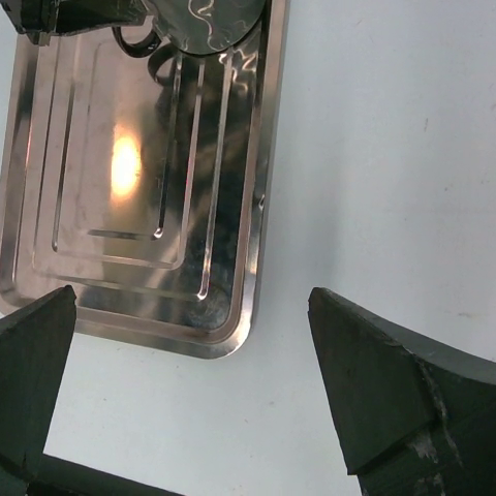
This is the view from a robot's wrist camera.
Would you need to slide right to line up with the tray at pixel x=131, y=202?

No

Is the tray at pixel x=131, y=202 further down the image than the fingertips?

No

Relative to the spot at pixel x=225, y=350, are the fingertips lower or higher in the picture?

Higher

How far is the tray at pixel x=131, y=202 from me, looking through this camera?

34.2 cm

